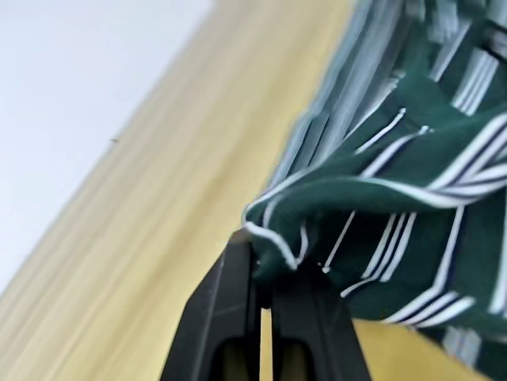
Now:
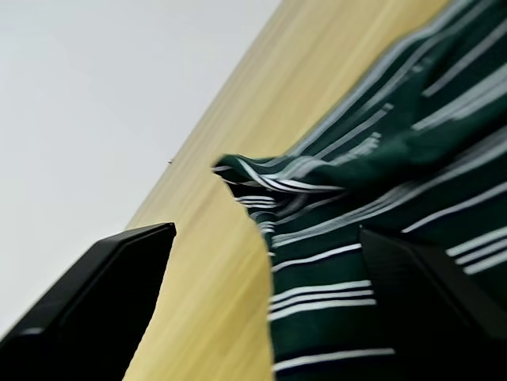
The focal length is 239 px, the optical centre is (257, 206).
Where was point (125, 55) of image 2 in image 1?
[81, 21]
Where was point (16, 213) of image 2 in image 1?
out of view
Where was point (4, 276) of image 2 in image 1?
out of view
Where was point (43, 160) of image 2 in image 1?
out of view
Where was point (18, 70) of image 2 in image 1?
out of view
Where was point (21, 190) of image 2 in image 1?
out of view
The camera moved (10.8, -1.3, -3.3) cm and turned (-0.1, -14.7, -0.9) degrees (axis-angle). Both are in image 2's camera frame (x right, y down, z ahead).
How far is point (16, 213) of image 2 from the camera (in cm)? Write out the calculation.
In image 1: out of view, so can't triangulate
Depth by eye ~ 60.1 cm
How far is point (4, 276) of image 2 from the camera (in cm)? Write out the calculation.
In image 1: out of view, so can't triangulate
Depth by eye ~ 62.4 cm
